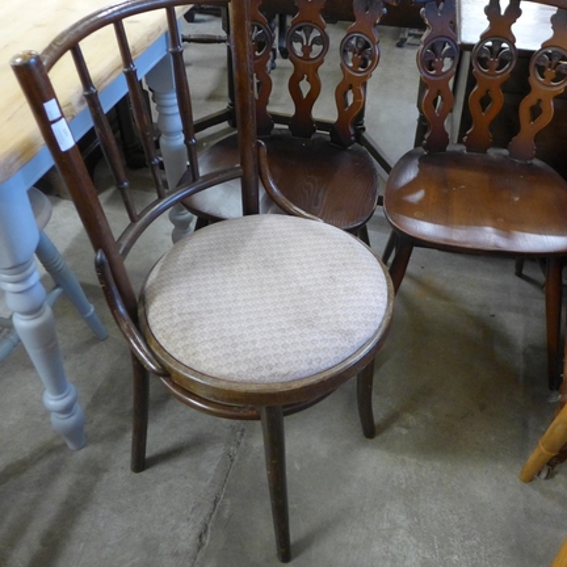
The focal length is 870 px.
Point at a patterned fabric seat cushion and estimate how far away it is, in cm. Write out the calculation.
Location: (265, 299)
Edge pixels: (142, 305), (391, 294)
Apparent size = √((391 − 142)² + (305 − 294)²) = 249 px
Actual size ≈ 39.5 cm
Distance = focal length × actual size / apparent size = 870 × 39.5 / 249 = 138.0 cm
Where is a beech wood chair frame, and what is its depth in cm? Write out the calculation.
Location: (138, 222)
Edge pixels: (103, 9), (288, 557)
Apparent size = √((288 − 103)² + (557 − 9)²) = 578 px
Actual size ≈ 88.2 cm
Distance = focal length × actual size / apparent size = 870 × 88.2 / 578 = 132.8 cm
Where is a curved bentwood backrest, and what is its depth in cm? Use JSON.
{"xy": [118, 61], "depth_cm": 141.7}
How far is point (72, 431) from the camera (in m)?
1.633
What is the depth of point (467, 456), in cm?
171.6
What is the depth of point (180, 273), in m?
1.421
